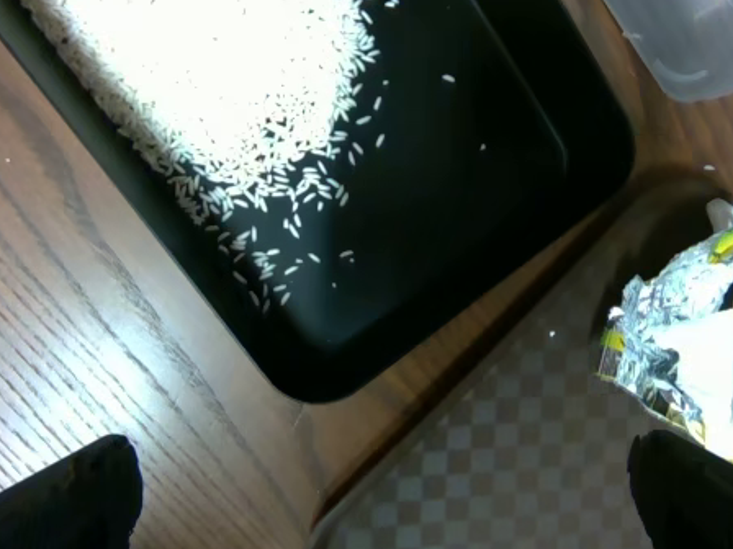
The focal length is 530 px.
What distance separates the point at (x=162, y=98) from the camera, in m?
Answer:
0.227
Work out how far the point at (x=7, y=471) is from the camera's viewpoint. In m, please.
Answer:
0.236
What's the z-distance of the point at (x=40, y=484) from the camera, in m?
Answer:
0.079
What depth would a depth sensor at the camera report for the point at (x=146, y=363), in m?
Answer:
0.240
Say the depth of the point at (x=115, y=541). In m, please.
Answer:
0.098
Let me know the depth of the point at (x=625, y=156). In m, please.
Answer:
0.226
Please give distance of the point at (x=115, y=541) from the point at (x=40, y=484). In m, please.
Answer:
0.027
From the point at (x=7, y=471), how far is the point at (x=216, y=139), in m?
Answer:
0.173
